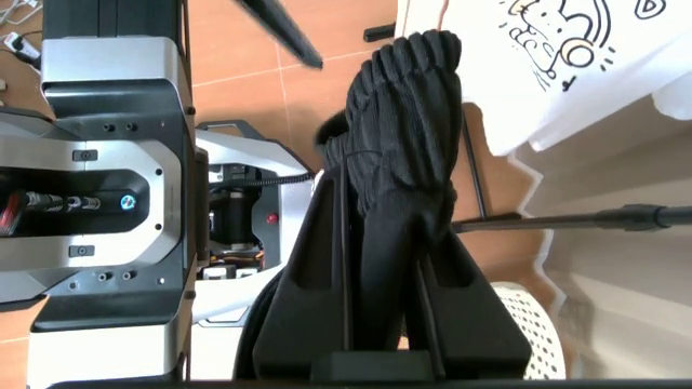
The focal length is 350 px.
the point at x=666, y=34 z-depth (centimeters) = 41
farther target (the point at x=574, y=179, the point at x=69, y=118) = point at x=574, y=179
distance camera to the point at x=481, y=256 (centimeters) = 122
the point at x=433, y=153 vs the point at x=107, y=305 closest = point at x=433, y=153
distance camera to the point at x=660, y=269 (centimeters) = 72
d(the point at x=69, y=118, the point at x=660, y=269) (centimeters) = 106
